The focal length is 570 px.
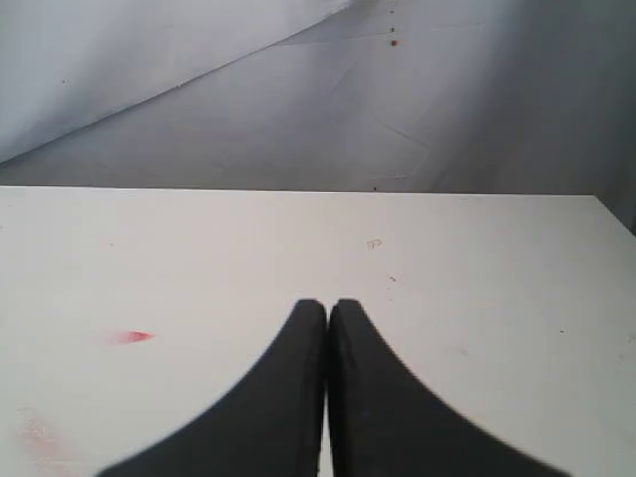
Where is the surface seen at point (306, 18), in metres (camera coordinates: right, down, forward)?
(-0.018, -0.337, 0.857)

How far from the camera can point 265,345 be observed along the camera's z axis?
448 millimetres

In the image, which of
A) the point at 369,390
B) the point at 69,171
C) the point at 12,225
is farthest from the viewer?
the point at 69,171

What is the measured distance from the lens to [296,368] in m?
0.09

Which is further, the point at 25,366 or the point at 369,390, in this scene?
the point at 25,366

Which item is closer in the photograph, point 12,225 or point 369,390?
point 369,390

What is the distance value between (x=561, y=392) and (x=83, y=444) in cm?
32.1

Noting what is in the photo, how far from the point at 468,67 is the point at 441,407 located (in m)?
0.90

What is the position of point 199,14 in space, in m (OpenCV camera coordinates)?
(-0.181, -0.343, 0.857)

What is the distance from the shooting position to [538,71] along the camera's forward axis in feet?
2.95

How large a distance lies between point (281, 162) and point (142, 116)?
24.2 cm

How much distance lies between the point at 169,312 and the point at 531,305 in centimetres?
31.1

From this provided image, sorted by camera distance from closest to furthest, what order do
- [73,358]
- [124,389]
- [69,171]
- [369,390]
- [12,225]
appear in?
[369,390]
[124,389]
[73,358]
[12,225]
[69,171]

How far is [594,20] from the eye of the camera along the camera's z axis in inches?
33.98

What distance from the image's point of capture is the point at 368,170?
0.98m

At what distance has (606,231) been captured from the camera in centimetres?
61.7

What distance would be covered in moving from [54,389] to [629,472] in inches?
14.87

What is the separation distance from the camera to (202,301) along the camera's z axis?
50.0 cm

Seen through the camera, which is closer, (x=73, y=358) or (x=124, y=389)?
(x=124, y=389)

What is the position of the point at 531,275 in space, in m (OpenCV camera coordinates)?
(0.202, 0.034, 0.538)

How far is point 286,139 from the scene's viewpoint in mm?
955

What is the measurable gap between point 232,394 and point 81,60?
3.085 feet

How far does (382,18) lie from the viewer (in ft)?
2.85
